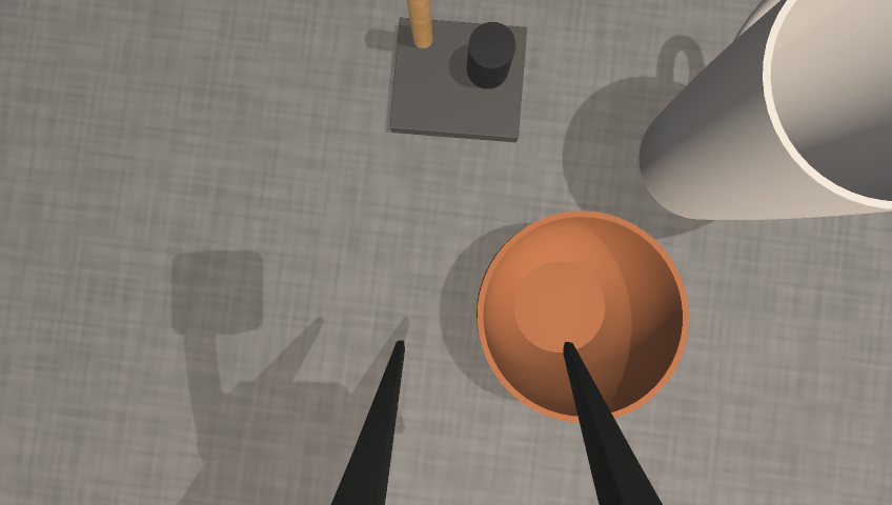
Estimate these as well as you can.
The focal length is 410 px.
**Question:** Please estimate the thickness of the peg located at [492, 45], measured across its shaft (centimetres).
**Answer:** 2.7 cm

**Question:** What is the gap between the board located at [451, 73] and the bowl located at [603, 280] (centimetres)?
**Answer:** 6.1 cm

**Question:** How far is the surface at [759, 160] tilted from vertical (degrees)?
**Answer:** 1 degree

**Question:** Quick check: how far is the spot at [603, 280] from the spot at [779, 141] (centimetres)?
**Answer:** 12.6 cm

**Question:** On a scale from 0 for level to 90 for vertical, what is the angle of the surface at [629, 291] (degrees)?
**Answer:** 47 degrees

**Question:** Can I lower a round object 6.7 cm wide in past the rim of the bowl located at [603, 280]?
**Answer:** yes

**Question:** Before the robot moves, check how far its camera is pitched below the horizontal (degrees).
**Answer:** 88 degrees

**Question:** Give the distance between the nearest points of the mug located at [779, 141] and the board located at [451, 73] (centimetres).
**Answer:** 8.0 cm

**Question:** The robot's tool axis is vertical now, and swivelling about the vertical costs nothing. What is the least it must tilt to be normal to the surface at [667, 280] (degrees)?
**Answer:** 87 degrees

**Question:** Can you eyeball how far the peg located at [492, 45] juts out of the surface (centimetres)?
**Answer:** 2.8 cm

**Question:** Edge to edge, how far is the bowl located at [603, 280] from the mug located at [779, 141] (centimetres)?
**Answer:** 3.3 cm

